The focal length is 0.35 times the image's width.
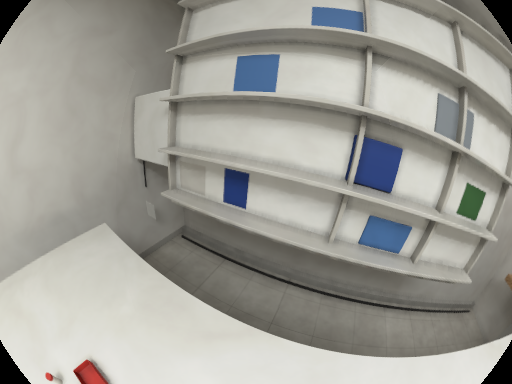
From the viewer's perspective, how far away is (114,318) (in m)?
0.406

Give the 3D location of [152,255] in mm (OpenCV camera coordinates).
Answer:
(-1262, 775, 1827)

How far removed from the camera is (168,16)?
1.030 meters

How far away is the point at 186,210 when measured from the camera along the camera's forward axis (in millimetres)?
2271

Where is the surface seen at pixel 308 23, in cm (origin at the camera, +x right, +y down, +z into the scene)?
(26.1, -83.9, 57.6)

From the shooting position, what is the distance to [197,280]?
64.69 inches

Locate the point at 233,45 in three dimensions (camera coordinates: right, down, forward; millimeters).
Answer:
(-127, -827, 762)

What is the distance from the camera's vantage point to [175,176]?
4.036 feet

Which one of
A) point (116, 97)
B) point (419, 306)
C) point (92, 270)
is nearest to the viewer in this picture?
point (92, 270)

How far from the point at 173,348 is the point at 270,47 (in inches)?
53.20

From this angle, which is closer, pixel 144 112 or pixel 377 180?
pixel 377 180

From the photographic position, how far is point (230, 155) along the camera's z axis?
0.992 metres

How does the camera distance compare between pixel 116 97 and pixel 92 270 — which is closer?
pixel 92 270

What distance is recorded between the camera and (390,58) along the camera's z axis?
0.486 metres

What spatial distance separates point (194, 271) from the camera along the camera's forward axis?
1.751 metres

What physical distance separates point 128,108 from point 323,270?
250.7cm

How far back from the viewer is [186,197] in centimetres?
114.8

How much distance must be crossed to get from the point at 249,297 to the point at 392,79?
1.974 m

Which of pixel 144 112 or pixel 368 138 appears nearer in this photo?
pixel 368 138

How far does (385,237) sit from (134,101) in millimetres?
2136

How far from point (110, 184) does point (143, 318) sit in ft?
4.236

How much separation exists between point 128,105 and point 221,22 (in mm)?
1061

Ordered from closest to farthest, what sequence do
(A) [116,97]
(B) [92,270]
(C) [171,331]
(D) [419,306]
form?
1. (C) [171,331]
2. (B) [92,270]
3. (A) [116,97]
4. (D) [419,306]
